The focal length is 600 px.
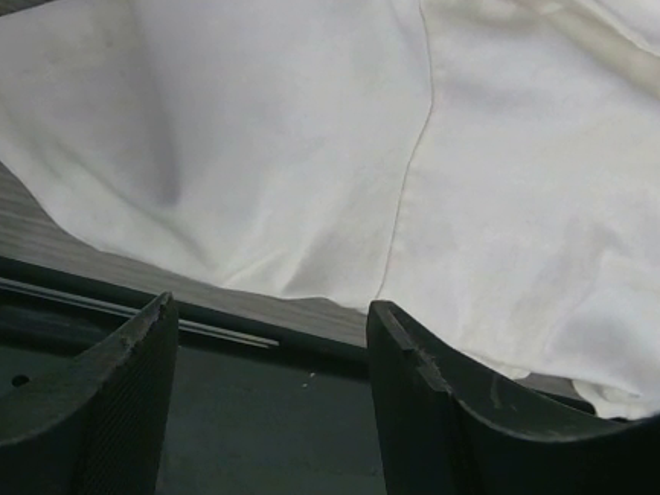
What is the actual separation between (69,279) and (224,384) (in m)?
0.092

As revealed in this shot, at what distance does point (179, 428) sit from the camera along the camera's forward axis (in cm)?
27.9

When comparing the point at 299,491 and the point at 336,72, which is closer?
the point at 336,72

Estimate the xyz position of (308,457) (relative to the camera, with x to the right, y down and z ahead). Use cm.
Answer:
(-1.2, 11.5, 32.9)

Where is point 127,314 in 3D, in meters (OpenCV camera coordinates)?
(-0.084, 0.028, 0.243)

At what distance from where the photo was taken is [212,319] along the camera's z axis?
26.1 centimetres

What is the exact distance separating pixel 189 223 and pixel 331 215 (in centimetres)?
5.4

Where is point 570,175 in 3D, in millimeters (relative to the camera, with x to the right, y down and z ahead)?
(108, -32, 275)

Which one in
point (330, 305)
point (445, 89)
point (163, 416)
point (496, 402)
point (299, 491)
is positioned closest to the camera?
point (496, 402)

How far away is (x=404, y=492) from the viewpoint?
0.109 meters

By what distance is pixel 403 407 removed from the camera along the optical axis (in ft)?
0.355

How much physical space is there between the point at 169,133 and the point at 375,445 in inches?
9.14

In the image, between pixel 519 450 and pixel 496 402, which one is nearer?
pixel 519 450

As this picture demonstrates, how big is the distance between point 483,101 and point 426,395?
165 mm

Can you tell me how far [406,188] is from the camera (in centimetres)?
23.5

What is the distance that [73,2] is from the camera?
0.578 feet

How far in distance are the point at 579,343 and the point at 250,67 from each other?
9.87 inches

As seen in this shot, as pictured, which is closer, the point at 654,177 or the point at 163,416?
the point at 163,416

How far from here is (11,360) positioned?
0.223 m

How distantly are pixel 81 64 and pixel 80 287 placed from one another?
8.8 cm

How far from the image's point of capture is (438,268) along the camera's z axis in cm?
26.7

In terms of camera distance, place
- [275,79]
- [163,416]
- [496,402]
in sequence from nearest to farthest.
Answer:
[496,402] < [163,416] < [275,79]

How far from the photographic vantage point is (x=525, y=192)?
0.885 feet
